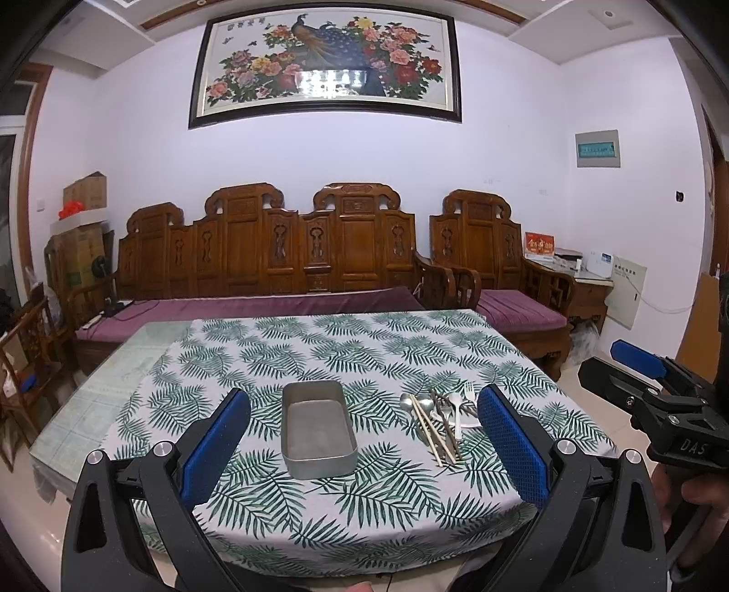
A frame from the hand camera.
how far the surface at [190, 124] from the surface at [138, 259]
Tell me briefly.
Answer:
About 100 cm.
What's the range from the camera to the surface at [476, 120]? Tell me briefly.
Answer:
Approximately 149 cm.
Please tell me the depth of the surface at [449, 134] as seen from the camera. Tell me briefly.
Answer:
That's 152 cm.
